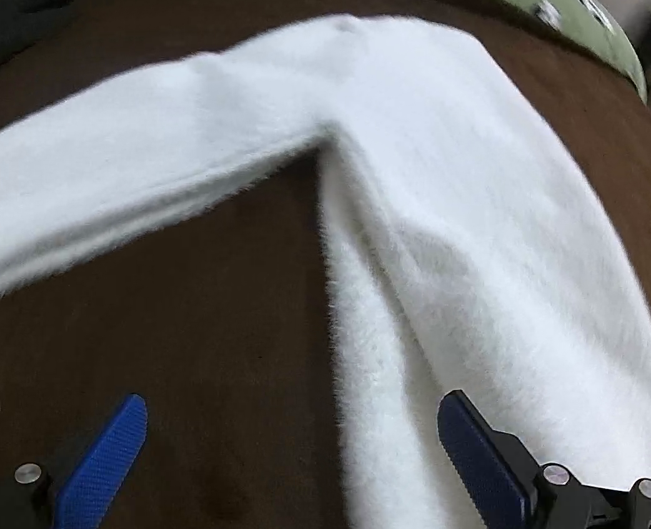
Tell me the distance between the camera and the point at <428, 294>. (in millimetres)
203 mm
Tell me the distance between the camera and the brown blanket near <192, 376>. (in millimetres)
175 mm
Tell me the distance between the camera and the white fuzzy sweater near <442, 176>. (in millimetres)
263 mm
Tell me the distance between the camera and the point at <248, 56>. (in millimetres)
307 mm
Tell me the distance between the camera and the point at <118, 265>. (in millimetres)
197 mm
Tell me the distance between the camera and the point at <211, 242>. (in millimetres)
217 mm
